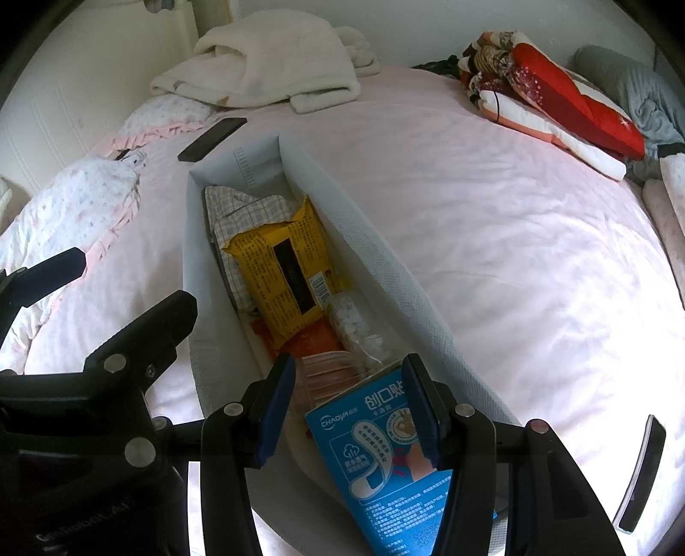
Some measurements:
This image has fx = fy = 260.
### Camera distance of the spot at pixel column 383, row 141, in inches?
Roughly 14.7in from the viewpoint.

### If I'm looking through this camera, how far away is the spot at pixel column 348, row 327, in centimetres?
Somewhere near 18.9cm.

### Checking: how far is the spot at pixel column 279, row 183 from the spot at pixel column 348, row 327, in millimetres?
Just about 165mm.

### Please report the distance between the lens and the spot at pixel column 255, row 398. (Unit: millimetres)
82mm or so.

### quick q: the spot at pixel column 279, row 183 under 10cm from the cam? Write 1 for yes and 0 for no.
0

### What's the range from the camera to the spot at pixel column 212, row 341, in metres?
0.128m.

